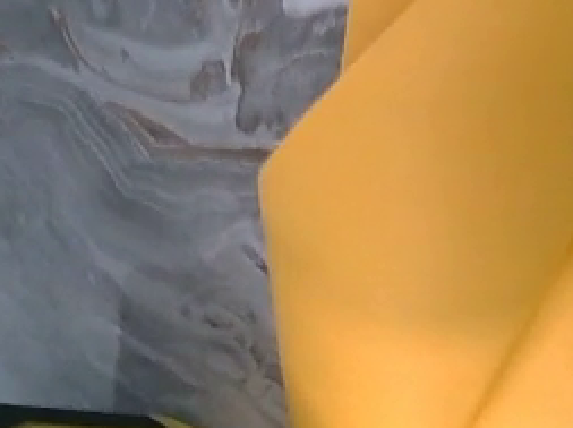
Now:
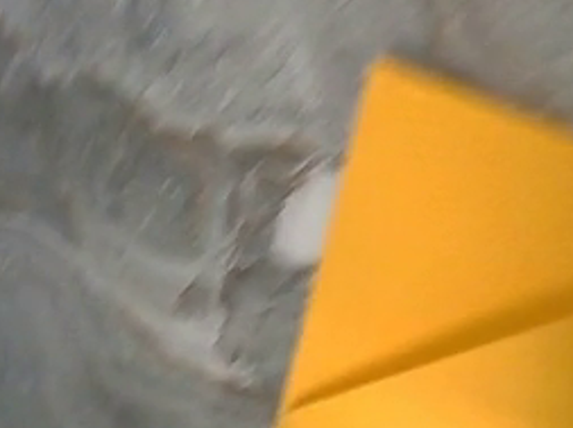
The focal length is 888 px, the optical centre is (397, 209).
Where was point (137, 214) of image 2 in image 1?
[137, 12]
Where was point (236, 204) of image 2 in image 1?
out of view
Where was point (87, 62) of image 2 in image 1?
out of view
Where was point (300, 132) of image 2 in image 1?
out of view
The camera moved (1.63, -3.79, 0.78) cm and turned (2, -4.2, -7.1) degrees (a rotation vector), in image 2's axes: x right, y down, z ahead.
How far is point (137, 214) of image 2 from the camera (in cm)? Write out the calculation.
Match in image 1: (137, 12)
Lens distortion: small
With the camera's turn undone = (137, 12) rotated by (-2, 4.2, 7.1) degrees = (231, 22)
Shift in y = 22 - 214 = -192 px
Pixels from centre = 22 - 209 = -187 px
Depth = (focal length * move down - pixels from centre * move ahead) / shift = (888 * (-3.79) - (-187) * 0.78) / (-192) = (-3365.52 - (-145.86)) / (-192) = -3219.66 / (-192) = 16.8 cm
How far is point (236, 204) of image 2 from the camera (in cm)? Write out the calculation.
Match in image 1: out of view, so can't triangulate
Depth ≈ 15.1 cm
